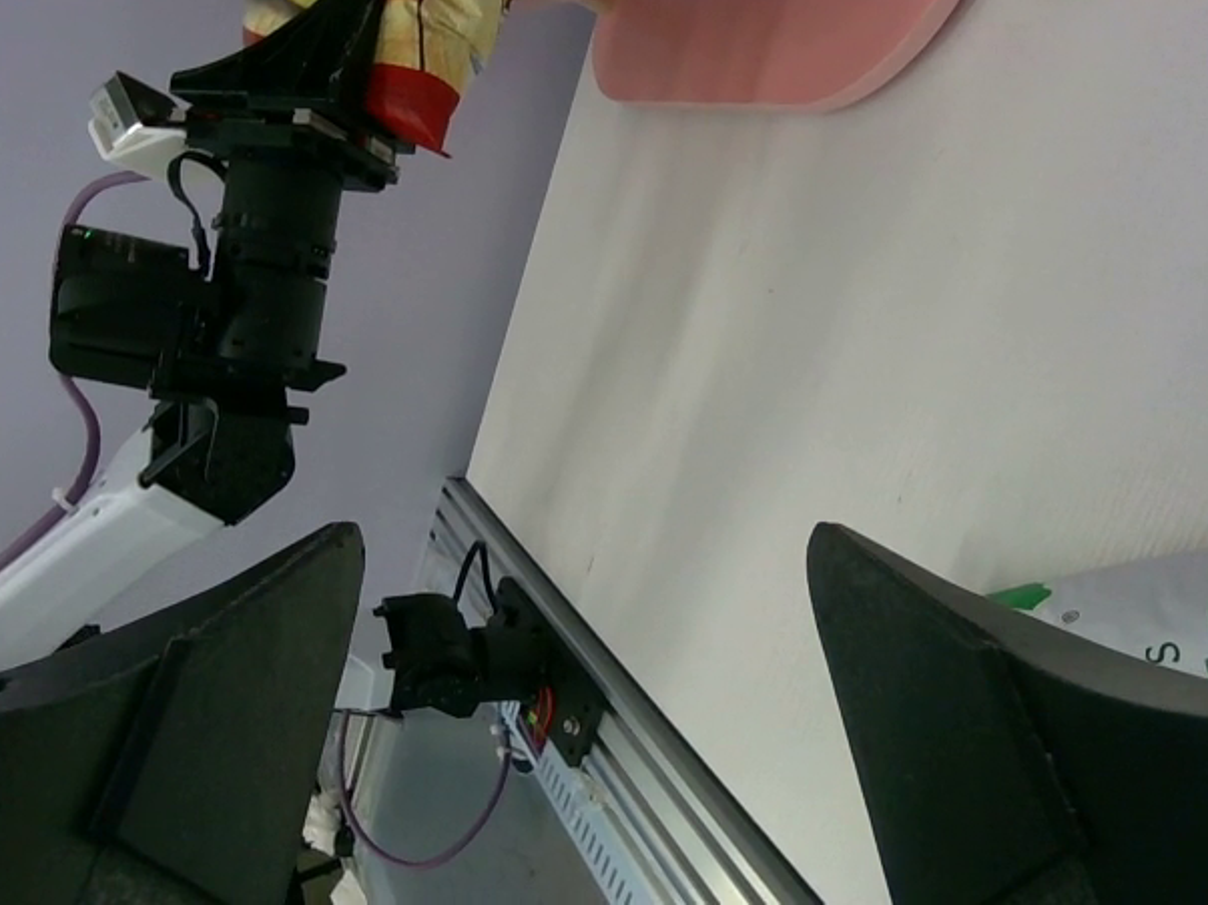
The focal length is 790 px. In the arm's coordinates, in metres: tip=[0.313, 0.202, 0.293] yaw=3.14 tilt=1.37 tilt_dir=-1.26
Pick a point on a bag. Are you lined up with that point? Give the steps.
Bag: pixel (1156, 613)
Going straight down, the gripper lands at: (1116, 599)
Error right in the image ≈ 0.013 m
Error up in the image ≈ -0.006 m
Image right, in the arm's axes = (cos(yaw), sin(yaw)) = (cos(3.14), sin(3.14)) = (-1.000, 0.002)
Image up, in the arm's axes = (-sin(yaw), cos(yaw)) = (-0.002, -1.000)
Move = error right × image right + error up × image up = 0.013 × (-1.000, 0.002) + (-0.006) × (-0.002, -1.000) = (-0.013, 0.006) m
Goal = tip + move = (0.313, 0.202) + (-0.013, 0.006) = (0.300, 0.208) m
Distance to move = √((-0.013)² + 0.006²) = 0.014 m
Lined up (within 0.02 m)? 0.014 < 0.02, so yes
